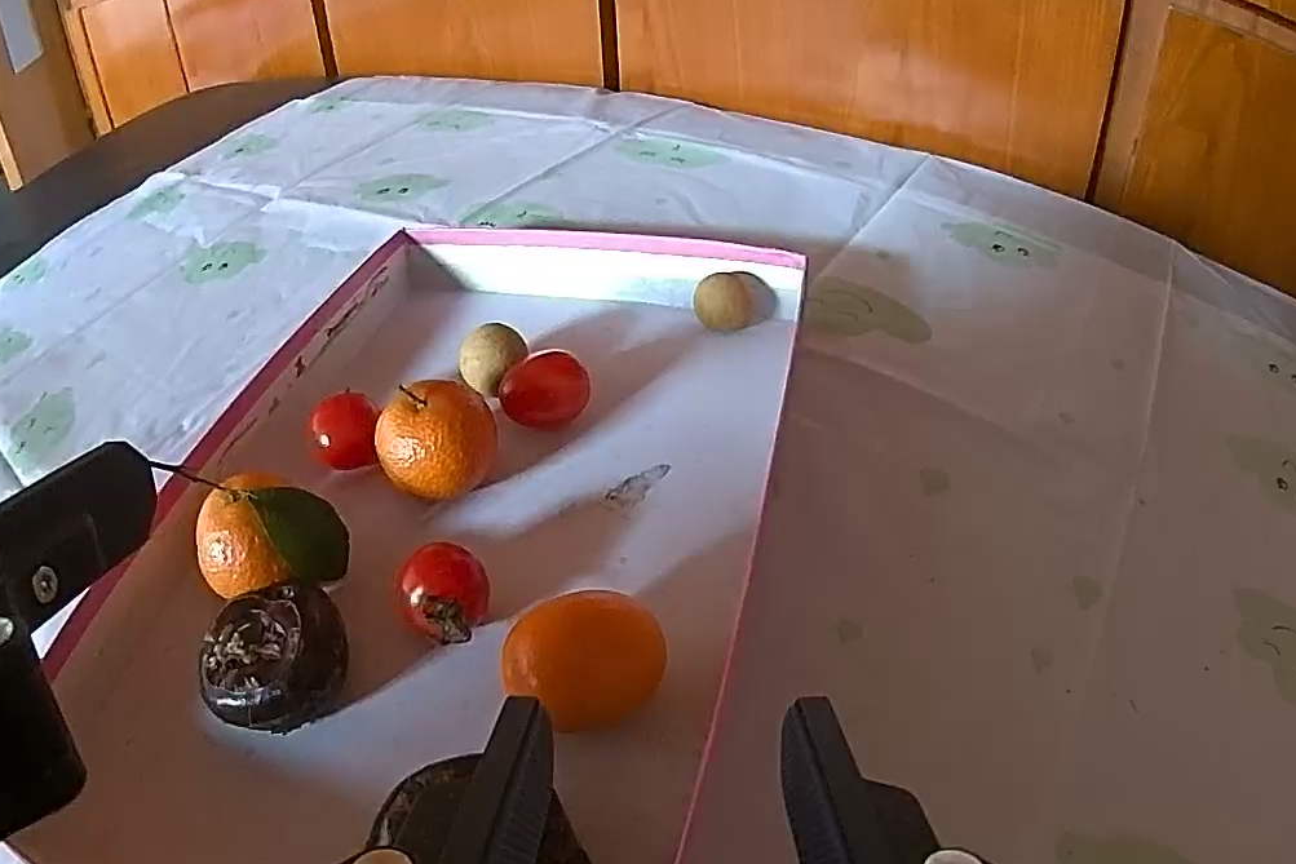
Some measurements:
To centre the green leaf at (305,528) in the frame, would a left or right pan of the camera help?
left

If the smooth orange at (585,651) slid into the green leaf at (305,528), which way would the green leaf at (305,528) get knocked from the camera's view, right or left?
left

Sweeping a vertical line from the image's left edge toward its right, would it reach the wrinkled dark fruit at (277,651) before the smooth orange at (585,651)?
yes

